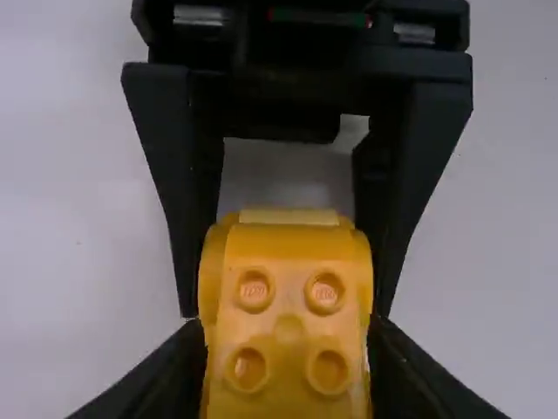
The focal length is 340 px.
- what depth is the studded yellow block at pixel (289,292) at
(A) 5 in
(B) 7 in
(C) 11 in
(D) 3 in
- D
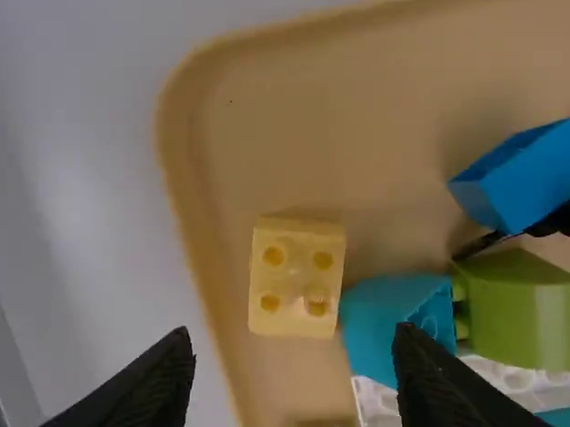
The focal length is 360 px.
- what depth is pixel (36,400) at
(A) 7 in
(B) 4 in
(C) 2 in
(D) 11 in
- A
